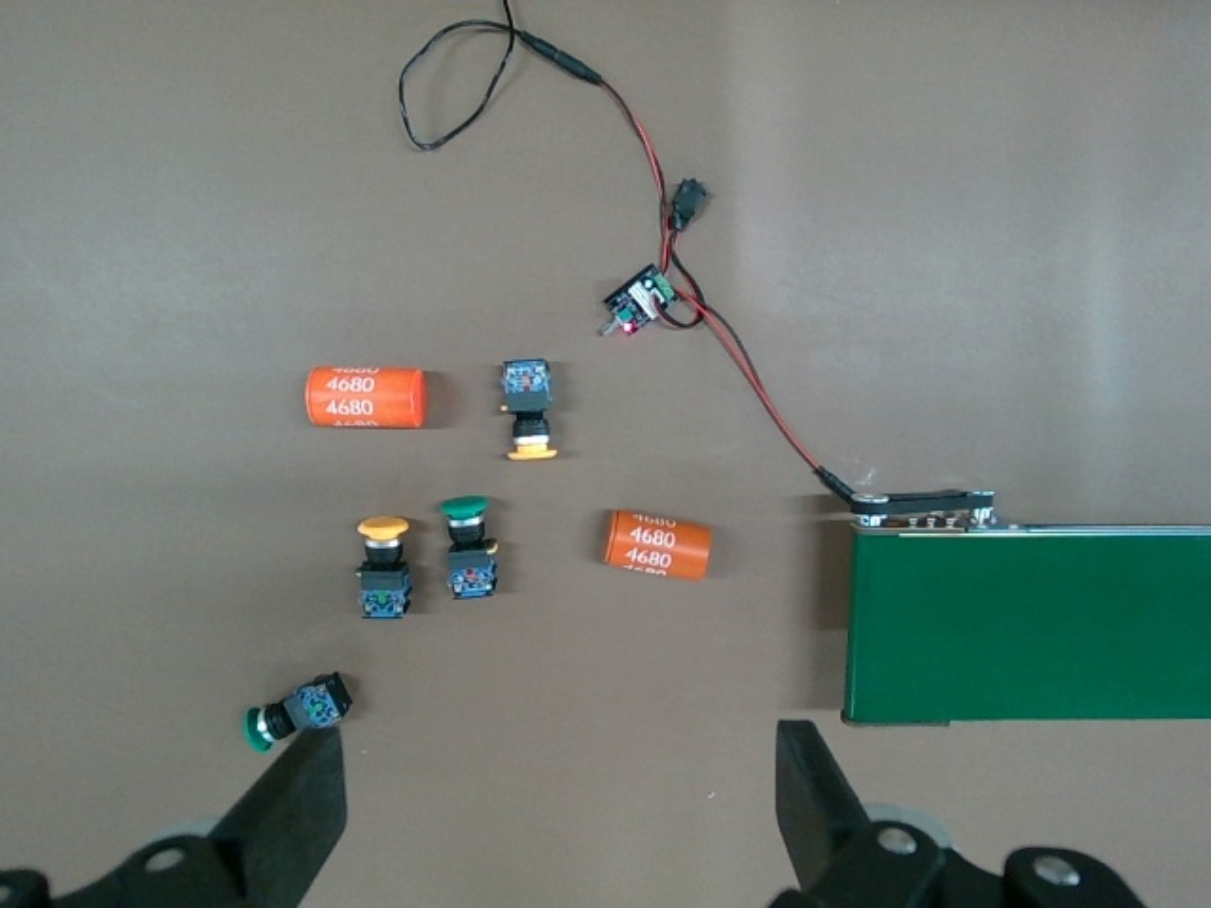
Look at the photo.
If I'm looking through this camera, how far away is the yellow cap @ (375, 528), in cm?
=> 58 cm.
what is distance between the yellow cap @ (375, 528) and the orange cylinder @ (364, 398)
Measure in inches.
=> 4 in.
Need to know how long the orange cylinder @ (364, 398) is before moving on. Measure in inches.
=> 3 in.
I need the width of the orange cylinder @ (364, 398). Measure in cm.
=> 4 cm.
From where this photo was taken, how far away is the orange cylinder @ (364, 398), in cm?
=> 55 cm.
